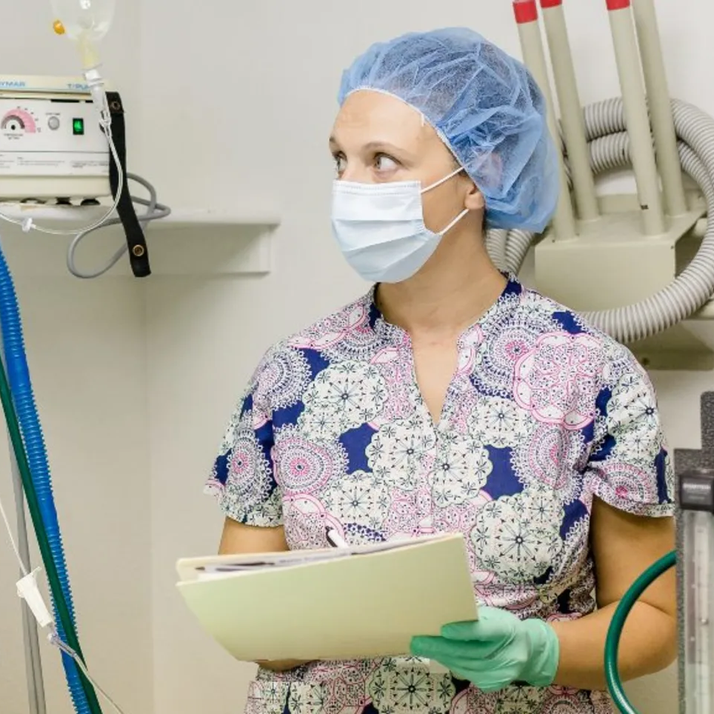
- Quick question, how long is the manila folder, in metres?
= 0.26
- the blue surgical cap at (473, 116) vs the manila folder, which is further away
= blue surgical cap
